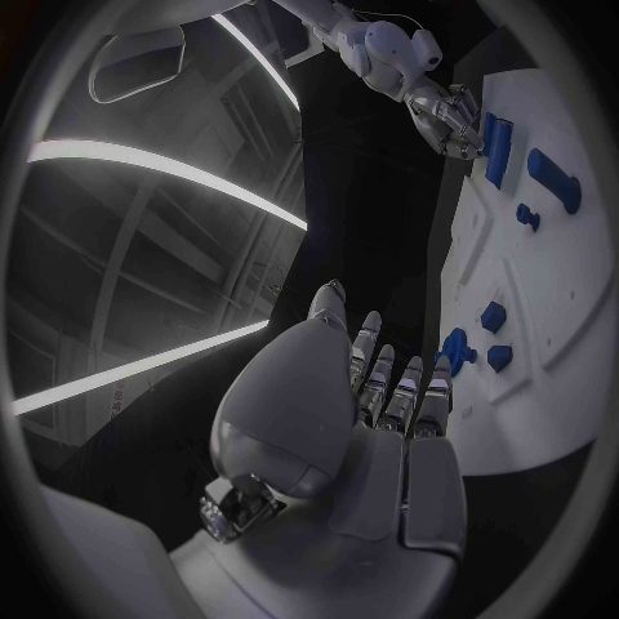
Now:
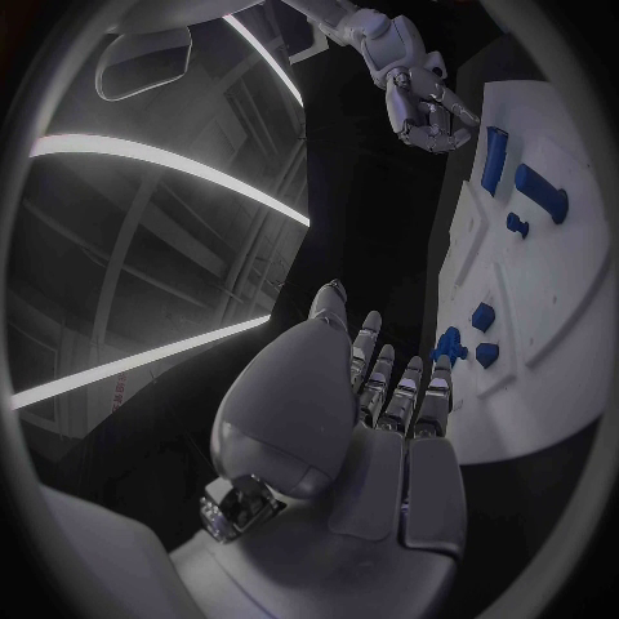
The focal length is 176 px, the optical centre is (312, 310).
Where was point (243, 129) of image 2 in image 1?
[239, 134]
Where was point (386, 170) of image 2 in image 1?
[383, 172]
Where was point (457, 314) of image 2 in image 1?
[462, 314]
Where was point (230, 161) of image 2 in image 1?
[227, 166]
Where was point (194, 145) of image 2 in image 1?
[190, 150]
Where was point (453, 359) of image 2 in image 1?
[460, 362]
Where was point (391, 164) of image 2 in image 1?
[388, 165]
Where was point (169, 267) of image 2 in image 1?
[167, 273]
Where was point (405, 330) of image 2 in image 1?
[405, 332]
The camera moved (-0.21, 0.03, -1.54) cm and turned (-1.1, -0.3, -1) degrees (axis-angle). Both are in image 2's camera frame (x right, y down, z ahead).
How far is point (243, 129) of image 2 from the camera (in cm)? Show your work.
Same point in image 1: (239, 134)
Lens distortion: too large to triangulate
Depth by eye ≈ 187.3 cm
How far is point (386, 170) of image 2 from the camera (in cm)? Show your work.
Same point in image 1: (383, 172)
Lens distortion: too large to triangulate
Depth by eye ≈ 95.6 cm
